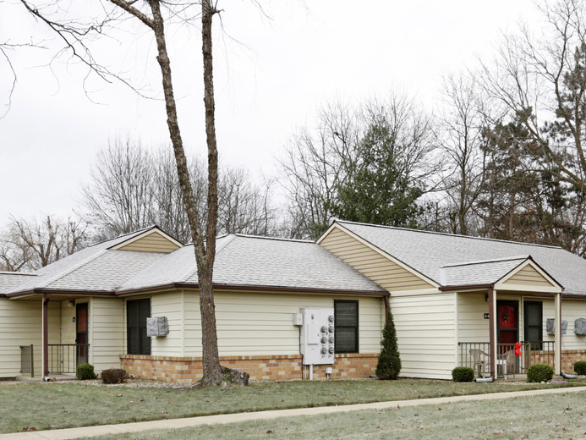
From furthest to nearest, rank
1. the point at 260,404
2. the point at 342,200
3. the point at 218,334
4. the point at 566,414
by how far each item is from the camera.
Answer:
the point at 342,200 > the point at 218,334 > the point at 260,404 > the point at 566,414

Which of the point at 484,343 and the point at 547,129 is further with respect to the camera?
the point at 547,129

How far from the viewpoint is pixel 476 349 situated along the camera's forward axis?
19547 mm

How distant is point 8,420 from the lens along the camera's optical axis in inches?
428

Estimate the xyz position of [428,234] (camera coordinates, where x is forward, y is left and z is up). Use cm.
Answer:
(2602, -491, -54)

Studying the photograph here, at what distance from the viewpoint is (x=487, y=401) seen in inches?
504

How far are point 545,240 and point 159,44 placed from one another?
28005mm

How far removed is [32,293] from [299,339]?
750 cm

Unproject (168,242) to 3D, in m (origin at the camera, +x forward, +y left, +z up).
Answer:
(26.17, 4.41, -0.81)

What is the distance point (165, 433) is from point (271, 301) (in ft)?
34.1

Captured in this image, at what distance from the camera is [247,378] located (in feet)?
55.7

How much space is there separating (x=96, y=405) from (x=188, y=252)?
10.7m

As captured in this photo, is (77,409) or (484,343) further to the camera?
(484,343)

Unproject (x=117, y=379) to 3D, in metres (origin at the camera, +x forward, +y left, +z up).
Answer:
(18.27, 4.36, -3.99)

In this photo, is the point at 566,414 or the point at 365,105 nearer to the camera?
the point at 566,414

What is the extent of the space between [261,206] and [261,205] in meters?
0.13

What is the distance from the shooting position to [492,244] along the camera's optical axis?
27.0m

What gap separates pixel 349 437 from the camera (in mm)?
8677

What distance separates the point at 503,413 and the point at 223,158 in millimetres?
36633

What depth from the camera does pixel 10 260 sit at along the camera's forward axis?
58451 millimetres

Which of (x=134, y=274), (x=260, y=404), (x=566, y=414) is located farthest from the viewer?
(x=134, y=274)

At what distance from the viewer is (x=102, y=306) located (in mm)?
21224

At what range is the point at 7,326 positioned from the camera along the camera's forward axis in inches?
894
